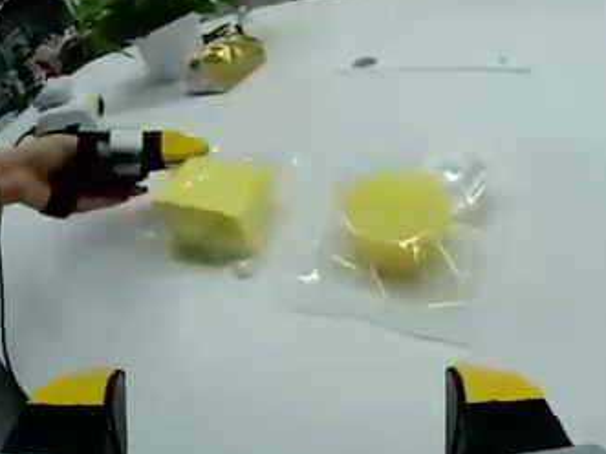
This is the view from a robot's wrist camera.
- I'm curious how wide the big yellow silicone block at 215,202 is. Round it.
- roughly 11 centimeters
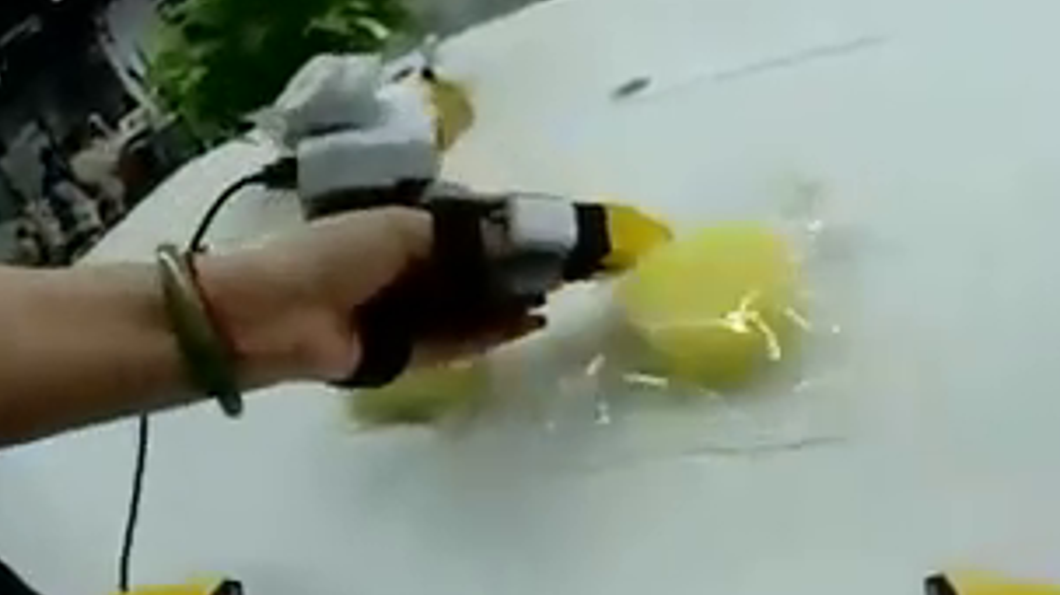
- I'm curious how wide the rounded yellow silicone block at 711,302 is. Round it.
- roughly 7 centimeters
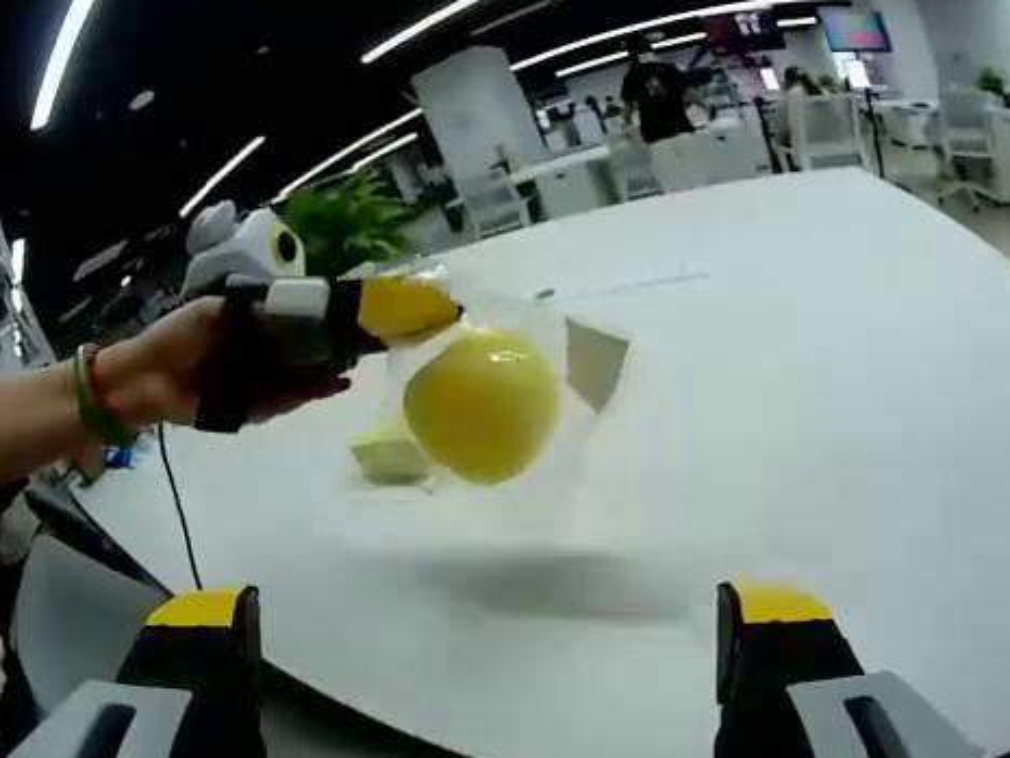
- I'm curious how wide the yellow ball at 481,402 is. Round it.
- roughly 8 centimeters
